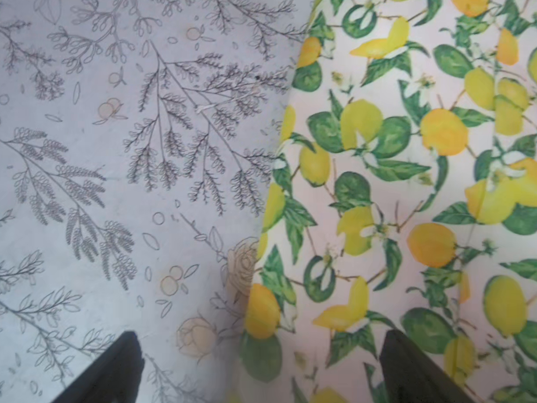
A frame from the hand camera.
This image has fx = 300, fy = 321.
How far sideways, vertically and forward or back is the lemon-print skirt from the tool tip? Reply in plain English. To get to the lemon-print skirt: 10.5cm to the right, 0.9cm up and 6.3cm forward.
